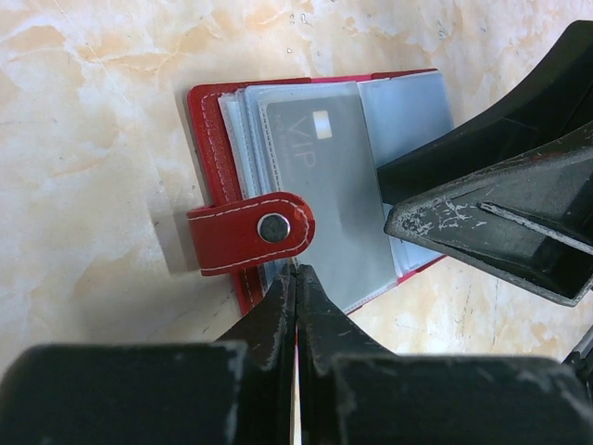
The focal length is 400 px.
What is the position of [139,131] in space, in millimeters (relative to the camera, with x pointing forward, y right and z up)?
(130, -51, 30)

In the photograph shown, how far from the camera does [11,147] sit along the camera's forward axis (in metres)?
0.108

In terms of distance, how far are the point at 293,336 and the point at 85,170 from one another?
0.080m

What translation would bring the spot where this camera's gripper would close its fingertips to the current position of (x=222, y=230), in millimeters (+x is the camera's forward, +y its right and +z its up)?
(-21, -24, 17)

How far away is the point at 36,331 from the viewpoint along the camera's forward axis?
4.29 inches

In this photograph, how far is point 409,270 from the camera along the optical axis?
19.7 centimetres

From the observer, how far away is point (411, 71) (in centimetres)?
22.0

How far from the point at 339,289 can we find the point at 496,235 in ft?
0.213

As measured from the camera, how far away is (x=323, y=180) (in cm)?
16.1

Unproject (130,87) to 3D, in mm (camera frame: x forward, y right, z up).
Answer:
(128, -54, 44)

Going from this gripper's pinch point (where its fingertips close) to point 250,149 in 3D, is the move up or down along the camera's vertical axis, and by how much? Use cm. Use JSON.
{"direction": "up", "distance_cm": 4.5}

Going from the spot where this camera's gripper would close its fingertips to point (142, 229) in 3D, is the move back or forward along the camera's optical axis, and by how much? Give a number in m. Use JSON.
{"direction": "back", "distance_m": 0.021}

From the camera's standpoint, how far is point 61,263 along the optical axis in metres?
0.114

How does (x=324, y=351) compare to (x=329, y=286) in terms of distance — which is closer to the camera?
(x=324, y=351)

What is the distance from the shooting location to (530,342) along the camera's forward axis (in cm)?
29.9

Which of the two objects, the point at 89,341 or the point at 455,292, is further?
the point at 455,292

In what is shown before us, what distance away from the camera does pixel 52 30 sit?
0.116 metres

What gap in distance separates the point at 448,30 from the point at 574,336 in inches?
11.37

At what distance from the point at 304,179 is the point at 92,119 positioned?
75 mm

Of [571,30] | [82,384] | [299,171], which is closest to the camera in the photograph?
[82,384]

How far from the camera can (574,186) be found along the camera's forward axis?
0.146m

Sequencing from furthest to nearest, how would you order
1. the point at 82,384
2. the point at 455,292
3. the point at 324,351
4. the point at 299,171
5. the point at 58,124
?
the point at 455,292 > the point at 299,171 > the point at 58,124 > the point at 324,351 > the point at 82,384

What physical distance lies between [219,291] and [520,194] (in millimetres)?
116

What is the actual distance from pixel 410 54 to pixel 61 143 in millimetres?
187

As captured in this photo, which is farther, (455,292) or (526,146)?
(455,292)

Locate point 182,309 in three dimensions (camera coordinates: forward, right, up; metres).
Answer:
(0.135, -0.038, -0.029)

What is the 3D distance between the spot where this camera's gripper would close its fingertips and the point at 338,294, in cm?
2.5
